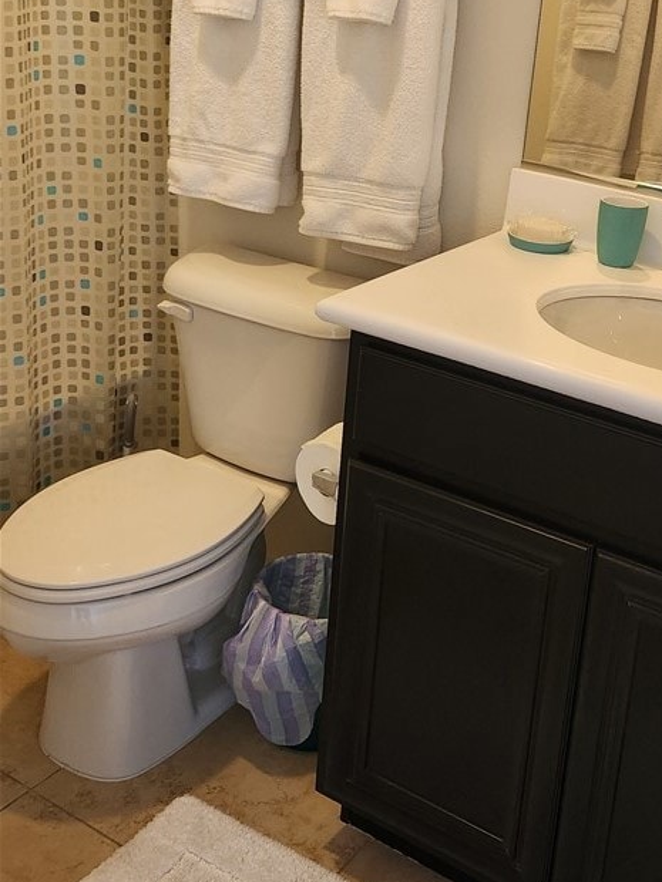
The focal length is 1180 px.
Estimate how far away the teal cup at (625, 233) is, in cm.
166.4
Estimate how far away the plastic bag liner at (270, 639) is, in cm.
179.2
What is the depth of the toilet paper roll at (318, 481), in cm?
169.6
